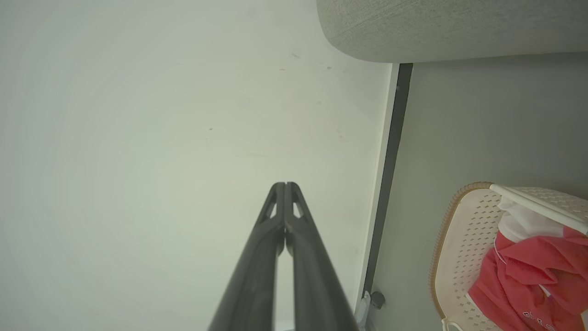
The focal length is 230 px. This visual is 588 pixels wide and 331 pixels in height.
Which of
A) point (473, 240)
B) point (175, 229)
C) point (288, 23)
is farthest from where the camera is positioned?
point (175, 229)

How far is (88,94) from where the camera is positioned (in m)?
0.534

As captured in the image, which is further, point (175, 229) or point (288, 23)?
point (175, 229)

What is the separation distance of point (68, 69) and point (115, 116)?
0.138 metres

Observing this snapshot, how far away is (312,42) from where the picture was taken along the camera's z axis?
574mm

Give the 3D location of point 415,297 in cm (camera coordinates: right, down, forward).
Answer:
(36.9, 35.0, 67.4)

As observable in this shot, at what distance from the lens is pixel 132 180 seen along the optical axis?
25.29 inches

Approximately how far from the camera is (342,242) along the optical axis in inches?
33.64

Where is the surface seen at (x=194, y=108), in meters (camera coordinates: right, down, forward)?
(-0.271, -0.200, 0.599)

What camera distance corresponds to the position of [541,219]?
0.308 m

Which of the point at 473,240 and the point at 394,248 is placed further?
the point at 394,248

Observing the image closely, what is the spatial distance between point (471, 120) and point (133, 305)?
1.219m

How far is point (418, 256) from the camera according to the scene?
655mm

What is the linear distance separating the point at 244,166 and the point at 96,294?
0.746 m

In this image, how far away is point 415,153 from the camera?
2.089 feet

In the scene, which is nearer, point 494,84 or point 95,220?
point 494,84

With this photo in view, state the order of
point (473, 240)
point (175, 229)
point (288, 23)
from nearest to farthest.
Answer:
point (473, 240) < point (288, 23) < point (175, 229)

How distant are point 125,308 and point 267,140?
86.2 centimetres

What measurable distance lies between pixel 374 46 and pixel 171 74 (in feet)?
1.643

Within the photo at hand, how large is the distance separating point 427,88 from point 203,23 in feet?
1.908

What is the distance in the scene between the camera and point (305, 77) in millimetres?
606

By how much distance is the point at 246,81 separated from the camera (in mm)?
592

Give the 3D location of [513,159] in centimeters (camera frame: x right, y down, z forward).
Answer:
(38.8, -4.2, 38.3)
